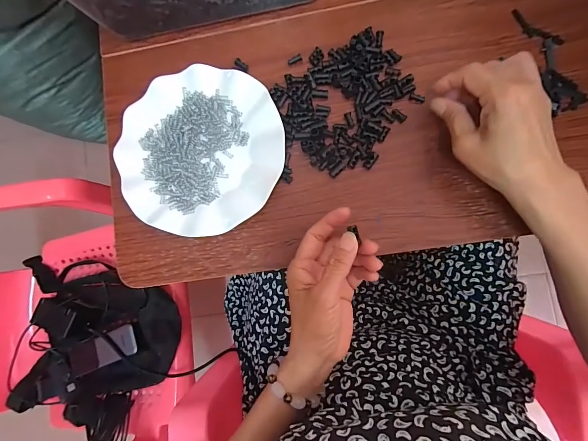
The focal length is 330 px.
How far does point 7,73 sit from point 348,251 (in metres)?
0.905

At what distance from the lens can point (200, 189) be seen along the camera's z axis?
0.372m

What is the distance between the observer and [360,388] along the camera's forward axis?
0.341 meters

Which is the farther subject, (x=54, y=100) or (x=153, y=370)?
(x=54, y=100)

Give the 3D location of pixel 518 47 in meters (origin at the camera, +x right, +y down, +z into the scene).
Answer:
(0.244, -0.188, 0.357)

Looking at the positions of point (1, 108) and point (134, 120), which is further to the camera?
point (1, 108)

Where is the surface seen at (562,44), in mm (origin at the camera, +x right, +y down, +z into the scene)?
(282, -185, 345)

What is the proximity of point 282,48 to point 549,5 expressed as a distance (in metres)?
0.290

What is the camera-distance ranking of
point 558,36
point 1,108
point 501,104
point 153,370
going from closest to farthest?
point 501,104, point 558,36, point 153,370, point 1,108

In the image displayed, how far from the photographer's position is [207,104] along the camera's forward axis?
373mm

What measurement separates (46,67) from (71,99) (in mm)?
99

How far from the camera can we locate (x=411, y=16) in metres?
0.378

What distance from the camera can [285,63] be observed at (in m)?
0.381

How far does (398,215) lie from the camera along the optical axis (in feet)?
1.170

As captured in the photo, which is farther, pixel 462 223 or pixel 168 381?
pixel 168 381

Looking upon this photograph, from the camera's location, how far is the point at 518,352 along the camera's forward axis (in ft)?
1.415

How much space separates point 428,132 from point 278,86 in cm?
17.4

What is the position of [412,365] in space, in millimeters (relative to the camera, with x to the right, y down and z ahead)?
(131, 160, 363)

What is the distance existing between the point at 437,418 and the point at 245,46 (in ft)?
1.364

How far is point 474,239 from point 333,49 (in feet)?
0.855

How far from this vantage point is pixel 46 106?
32.64 inches

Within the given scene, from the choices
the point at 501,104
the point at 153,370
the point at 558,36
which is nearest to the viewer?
the point at 501,104

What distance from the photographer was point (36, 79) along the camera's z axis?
0.762 m
